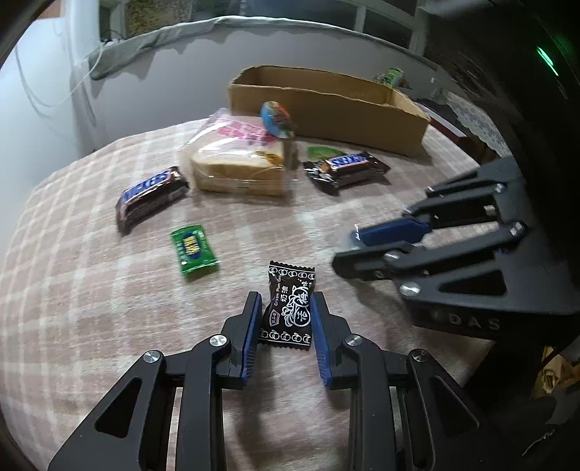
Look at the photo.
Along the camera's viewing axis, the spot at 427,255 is 8.0 centimeters out.
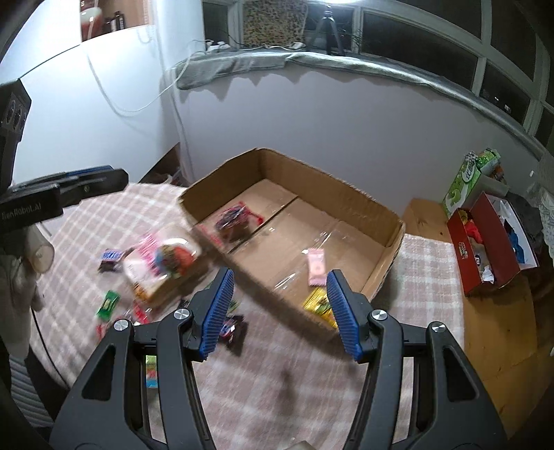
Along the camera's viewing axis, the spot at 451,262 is 24.6 centimeters out.
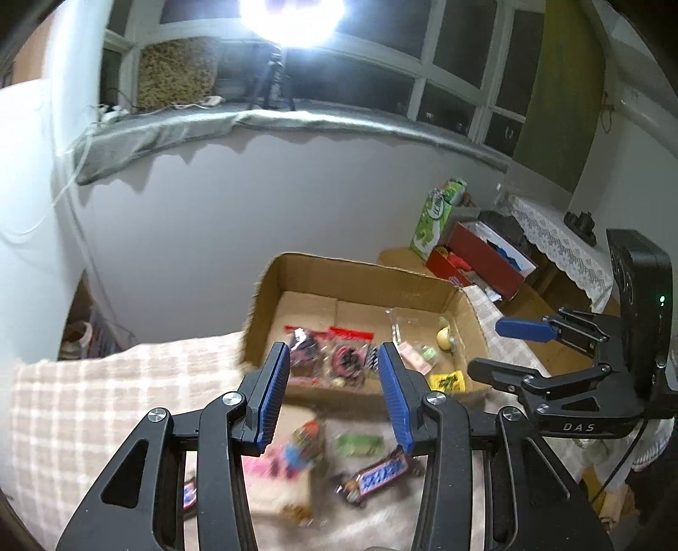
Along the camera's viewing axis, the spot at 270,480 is 15.6 centimeters out.
